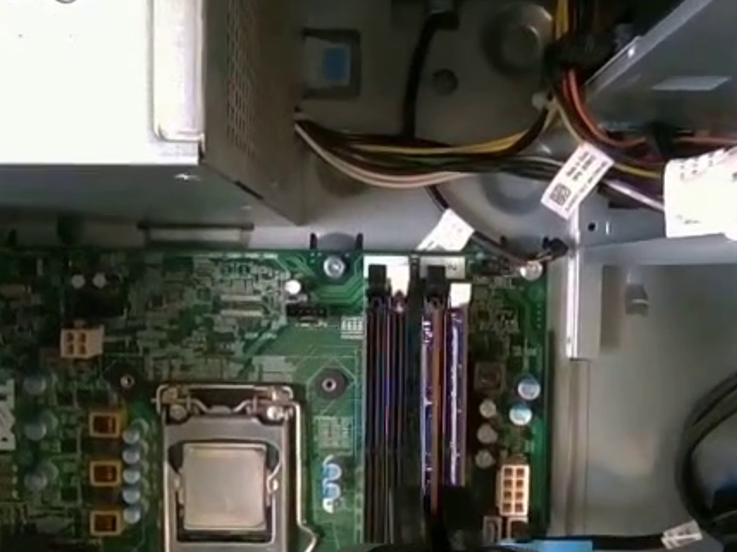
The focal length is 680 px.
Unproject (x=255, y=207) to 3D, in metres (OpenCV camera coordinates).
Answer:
(-0.030, -0.018, 0.183)

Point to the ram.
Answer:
[433, 401]

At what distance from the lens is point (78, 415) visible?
0.825ft

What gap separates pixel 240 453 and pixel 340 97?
5.40 inches

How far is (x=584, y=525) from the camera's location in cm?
26.6

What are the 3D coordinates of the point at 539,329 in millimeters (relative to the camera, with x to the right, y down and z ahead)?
(64, 20, 251)

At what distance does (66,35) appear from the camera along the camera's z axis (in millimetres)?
108

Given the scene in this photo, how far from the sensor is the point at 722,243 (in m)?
0.15

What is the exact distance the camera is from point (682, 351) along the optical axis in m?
0.27

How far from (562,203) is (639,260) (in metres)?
0.04

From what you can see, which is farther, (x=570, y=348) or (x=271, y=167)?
(x=570, y=348)

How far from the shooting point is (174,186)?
0.14 meters

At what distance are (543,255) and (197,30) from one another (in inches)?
6.64

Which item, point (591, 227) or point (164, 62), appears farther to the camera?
point (591, 227)

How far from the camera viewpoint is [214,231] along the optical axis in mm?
255

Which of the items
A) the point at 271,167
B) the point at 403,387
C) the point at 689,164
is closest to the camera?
the point at 689,164

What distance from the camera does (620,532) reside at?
267mm

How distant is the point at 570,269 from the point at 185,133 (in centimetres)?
18.4
